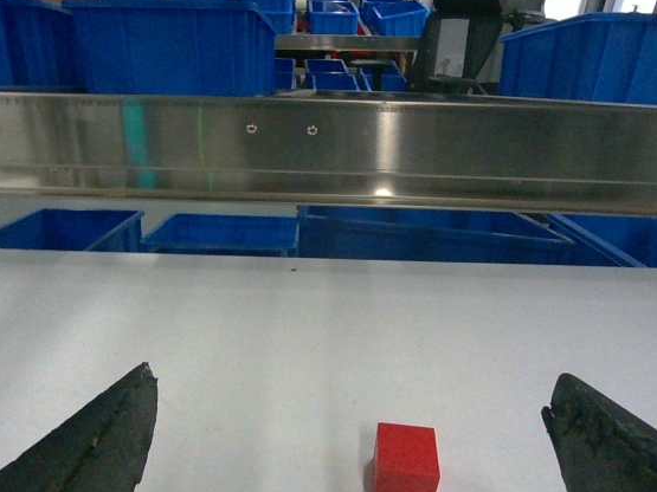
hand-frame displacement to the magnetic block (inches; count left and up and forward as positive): (-1.7, -6.2, 4.0)
